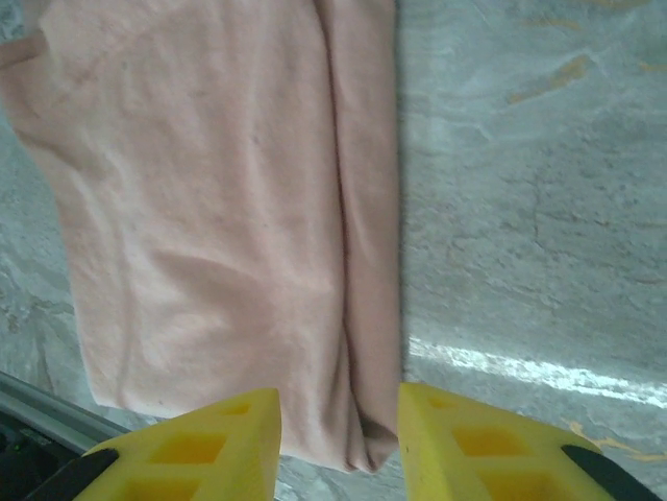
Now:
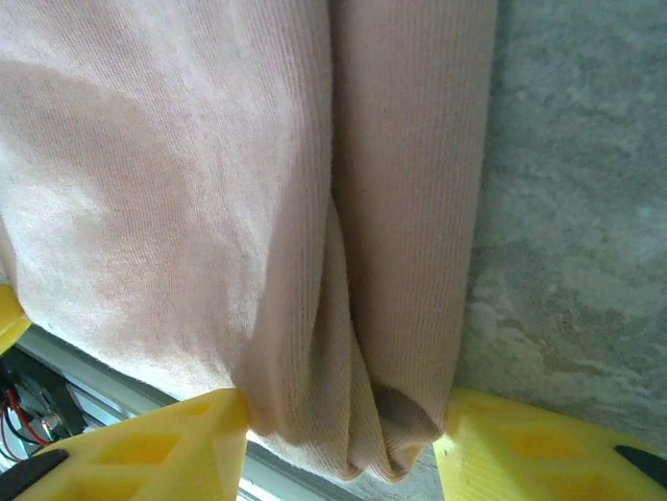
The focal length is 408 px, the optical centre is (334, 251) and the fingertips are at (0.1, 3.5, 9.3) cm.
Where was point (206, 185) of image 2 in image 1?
[283, 317]
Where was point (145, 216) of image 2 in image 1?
[248, 331]
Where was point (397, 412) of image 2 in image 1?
[370, 428]
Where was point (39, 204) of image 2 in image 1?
[189, 323]
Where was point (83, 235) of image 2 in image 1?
[211, 340]
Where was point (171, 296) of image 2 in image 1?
[255, 373]
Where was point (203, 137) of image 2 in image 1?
[286, 295]
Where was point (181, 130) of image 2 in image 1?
[274, 294]
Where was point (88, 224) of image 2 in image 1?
[215, 334]
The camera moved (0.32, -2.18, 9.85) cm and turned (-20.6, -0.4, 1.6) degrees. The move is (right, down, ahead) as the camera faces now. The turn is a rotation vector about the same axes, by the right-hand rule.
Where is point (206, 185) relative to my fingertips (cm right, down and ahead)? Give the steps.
Match in image 1: (283, 317)
Lens distortion: small
Corrected for the turn = (283, 317) rotated by (20.6, 0.4, -1.6) degrees = (285, 170)
Parallax in x = 285 - 206 = 79 px
Pixels from centre = 285 - 334 = -49 px
Depth = (focal length * move right - pixels from centre * move ahead) / parallax = (408 * 0.32 - (-49) * 9.85) / 79 = (130.56 - (-482.65)) / 79 = 613.21 / 79 = 7.8 cm
Right of the camera = (x - centre x) * depth / focal length = (206 - 334) * 7.8 / 408 = -2.4 cm
Down from the camera = (y - centre y) * depth / focal length = (185 - 251) * 7.8 / 408 = -1.3 cm
From the fingertips = (right, down, depth) - fingertips = (-2.4, -1.3, 7.8) - (0.1, 3.5, 9.3) = (-2.5, -4.8, -1.5) cm
Is that point where the fingertips would close? no
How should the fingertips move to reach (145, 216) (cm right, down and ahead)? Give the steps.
Match in image 1: (248, 331)
Lens distortion: small
Corrected for the turn = (248, 331) rotated by (20.6, 0.4, -1.6) degrees = (252, 185)
Parallax in x = 252 - 145 = 107 px
Pixels from centre = 252 - 334 = -82 px
Depth = (focal length * move right - pixels from centre * move ahead) / parallax = (408 * 0.32 - (-82) * 9.85) / 107 = (130.56 - (-807.7)) / 107 = 938.26 / 107 = 8.8 cm
Right of the camera = (x - centre x) * depth / focal length = (145 - 334) * 8.8 / 408 = -4.1 cm
Down from the camera = (y - centre y) * depth / focal length = (216 - 251) * 8.8 / 408 = -0.8 cm
From the fingertips = (right, down, depth) - fingertips = (-4.1, -0.8, 8.8) - (0.1, 3.5, 9.3) = (-4.2, -4.3, -0.5) cm
Is that point where the fingertips would close? no
